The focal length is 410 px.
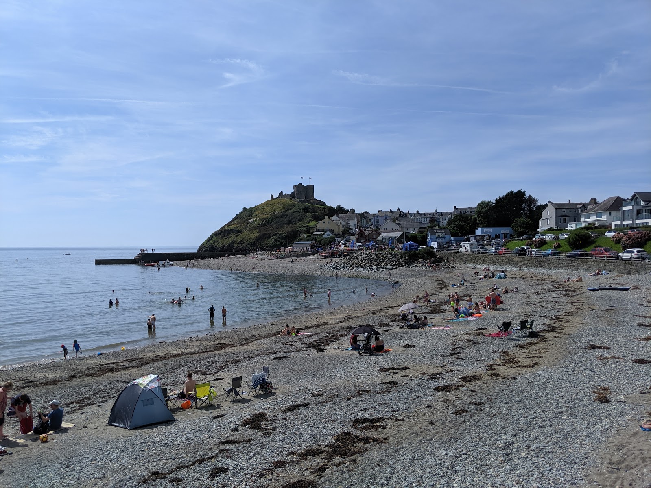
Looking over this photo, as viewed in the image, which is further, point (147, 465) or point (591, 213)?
point (591, 213)

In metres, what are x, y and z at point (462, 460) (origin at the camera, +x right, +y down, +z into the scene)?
(2.96, 4.66, 8.78)

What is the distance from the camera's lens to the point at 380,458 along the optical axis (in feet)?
30.2

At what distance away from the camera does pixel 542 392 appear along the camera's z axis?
12180 mm

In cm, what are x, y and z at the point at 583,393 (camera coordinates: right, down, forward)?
(745, 434, 1180)

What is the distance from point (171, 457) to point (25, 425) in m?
5.68

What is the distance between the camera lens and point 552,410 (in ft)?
35.6

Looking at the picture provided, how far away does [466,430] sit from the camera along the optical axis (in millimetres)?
10188

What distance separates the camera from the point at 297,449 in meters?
9.91

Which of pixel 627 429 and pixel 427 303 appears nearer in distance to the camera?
pixel 627 429

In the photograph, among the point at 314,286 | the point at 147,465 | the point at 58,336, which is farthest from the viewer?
the point at 314,286

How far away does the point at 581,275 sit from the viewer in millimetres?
43844

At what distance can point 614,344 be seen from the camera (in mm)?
16812

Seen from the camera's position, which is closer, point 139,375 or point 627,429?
point 627,429

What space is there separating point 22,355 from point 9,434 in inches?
609

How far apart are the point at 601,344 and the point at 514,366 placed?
4.79 metres

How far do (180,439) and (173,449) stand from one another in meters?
0.55

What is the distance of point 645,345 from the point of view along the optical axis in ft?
53.5

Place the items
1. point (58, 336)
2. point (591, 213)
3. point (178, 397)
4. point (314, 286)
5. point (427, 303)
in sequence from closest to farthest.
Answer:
point (178, 397) → point (58, 336) → point (427, 303) → point (314, 286) → point (591, 213)

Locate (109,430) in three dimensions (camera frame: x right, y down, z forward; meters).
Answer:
(-6.54, 5.65, 12.36)

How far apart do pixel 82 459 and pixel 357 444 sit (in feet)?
23.1

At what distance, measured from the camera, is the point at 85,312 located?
40906 mm

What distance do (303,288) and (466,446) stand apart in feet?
157
